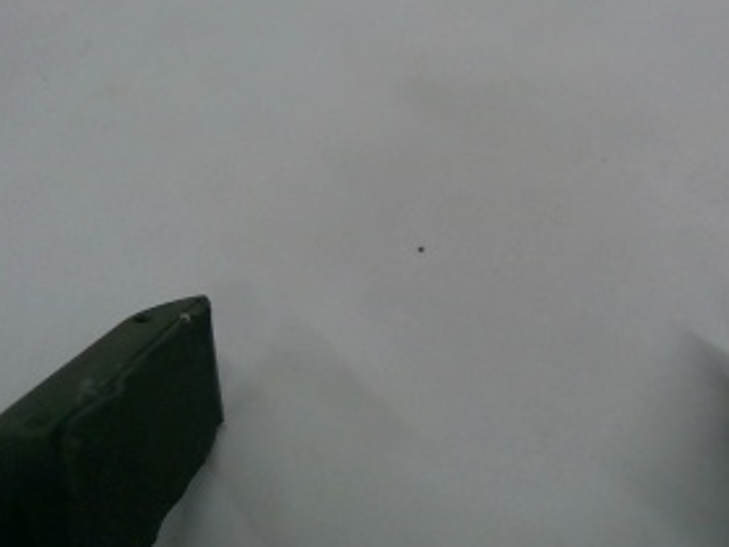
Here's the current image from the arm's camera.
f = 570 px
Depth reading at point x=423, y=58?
137 mm
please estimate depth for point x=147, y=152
133 mm
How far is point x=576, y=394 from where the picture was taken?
96 mm
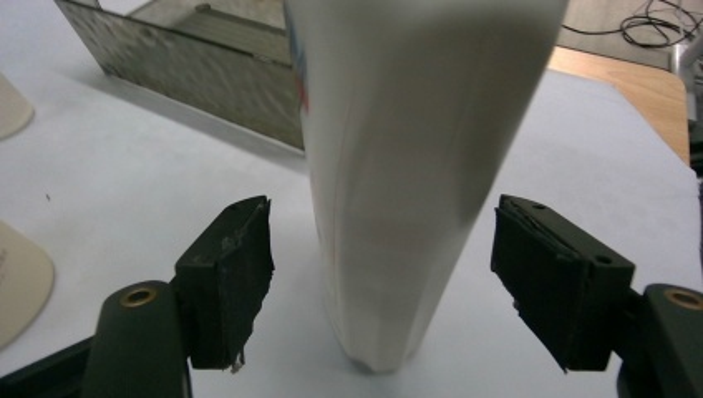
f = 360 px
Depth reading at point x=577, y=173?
268 mm
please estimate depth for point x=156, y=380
49 mm
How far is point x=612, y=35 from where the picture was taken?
1510 mm
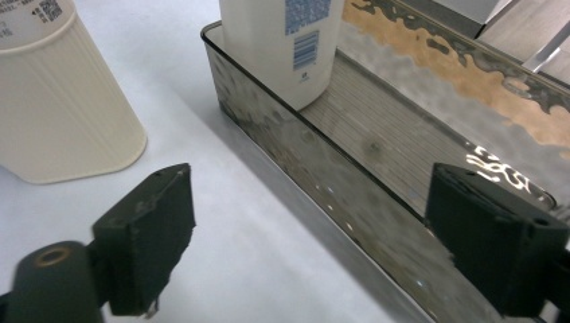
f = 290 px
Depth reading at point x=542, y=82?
197 mm
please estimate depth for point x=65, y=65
155 mm
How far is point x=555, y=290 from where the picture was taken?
61 mm
